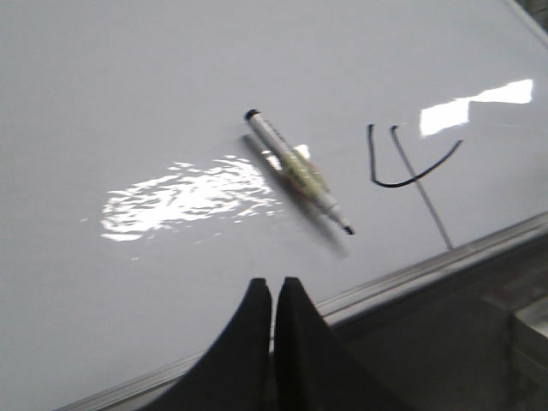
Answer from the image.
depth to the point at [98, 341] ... 10.5 in
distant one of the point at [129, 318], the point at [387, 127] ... the point at [387, 127]
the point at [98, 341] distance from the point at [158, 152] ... 5.8 in
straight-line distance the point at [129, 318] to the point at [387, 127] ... 11.4 in
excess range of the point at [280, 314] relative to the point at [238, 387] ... 1.2 in
